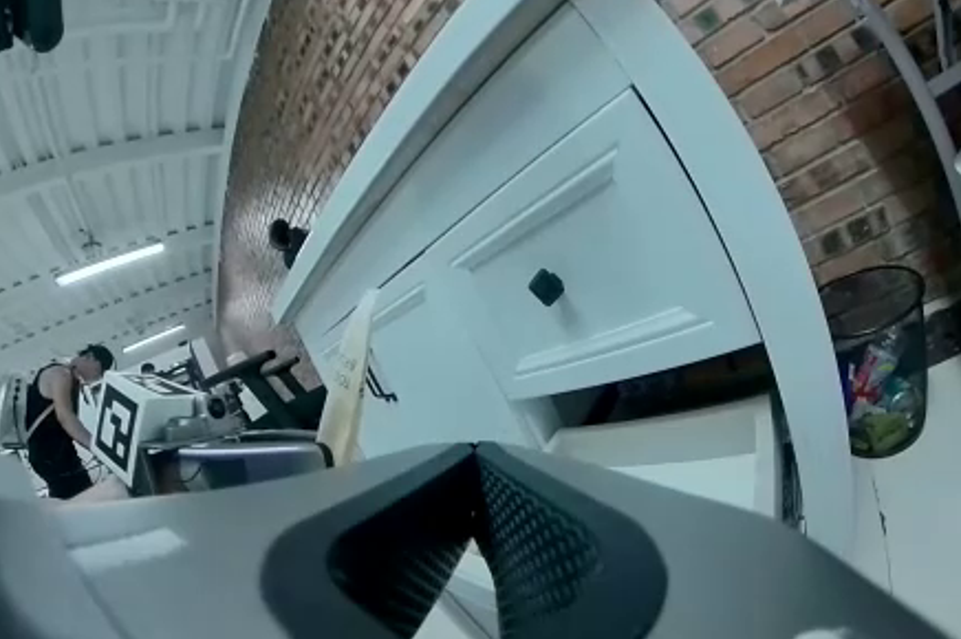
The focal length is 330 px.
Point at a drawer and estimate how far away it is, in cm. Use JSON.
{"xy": [607, 214], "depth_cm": 25.9}
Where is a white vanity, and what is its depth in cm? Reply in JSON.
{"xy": [563, 214], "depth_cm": 28.4}
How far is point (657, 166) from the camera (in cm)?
21.9
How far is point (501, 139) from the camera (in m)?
0.299
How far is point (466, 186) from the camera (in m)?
0.343
